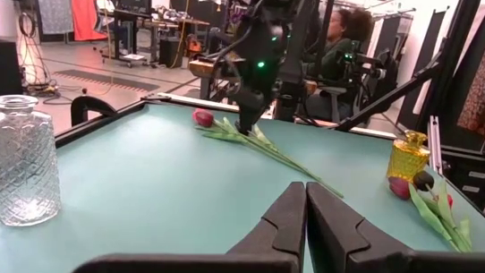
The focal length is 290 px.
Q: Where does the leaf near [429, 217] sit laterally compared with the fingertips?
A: right 21.7cm
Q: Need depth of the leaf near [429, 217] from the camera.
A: approximately 44.5cm
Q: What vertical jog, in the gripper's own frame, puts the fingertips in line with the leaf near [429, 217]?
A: down 19.8cm
